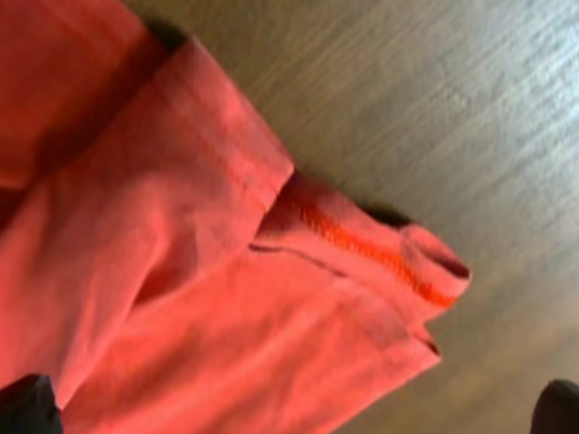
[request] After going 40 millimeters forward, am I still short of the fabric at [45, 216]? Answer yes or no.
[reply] yes
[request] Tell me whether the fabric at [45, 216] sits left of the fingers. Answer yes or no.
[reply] yes
